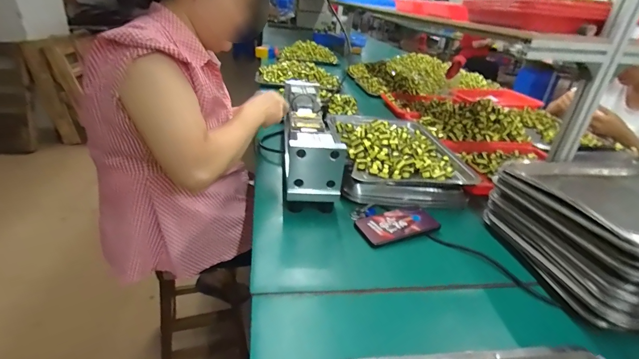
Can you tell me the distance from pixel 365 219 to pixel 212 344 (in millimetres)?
813

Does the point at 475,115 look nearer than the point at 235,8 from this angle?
No

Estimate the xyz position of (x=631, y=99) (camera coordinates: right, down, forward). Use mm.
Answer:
(1251, -319, 1349)

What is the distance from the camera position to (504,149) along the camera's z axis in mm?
1039

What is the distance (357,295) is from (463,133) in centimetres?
76.9

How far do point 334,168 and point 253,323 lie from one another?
0.304m

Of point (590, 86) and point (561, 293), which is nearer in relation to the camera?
point (561, 293)

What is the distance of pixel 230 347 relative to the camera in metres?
1.153

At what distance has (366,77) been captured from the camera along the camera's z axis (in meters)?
1.947

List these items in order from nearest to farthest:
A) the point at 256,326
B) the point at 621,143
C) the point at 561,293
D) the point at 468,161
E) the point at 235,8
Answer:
the point at 256,326 < the point at 561,293 < the point at 235,8 < the point at 468,161 < the point at 621,143

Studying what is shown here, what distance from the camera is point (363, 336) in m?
0.453

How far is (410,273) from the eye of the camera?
1.888ft

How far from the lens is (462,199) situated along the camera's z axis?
2.423ft

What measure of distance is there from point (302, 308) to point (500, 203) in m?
0.438

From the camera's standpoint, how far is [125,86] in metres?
0.597

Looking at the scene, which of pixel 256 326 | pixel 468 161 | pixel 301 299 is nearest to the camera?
pixel 256 326

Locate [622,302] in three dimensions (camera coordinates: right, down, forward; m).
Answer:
(0.392, 0.160, 0.436)

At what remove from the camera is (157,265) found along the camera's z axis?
80.8 cm

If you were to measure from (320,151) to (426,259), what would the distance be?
0.868ft

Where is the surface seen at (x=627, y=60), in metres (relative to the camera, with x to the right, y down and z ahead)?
(0.549, -0.212, 0.601)

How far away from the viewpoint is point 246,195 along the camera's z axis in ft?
2.978

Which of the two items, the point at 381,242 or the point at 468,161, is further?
the point at 468,161

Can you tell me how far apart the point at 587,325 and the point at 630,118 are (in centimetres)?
122.2
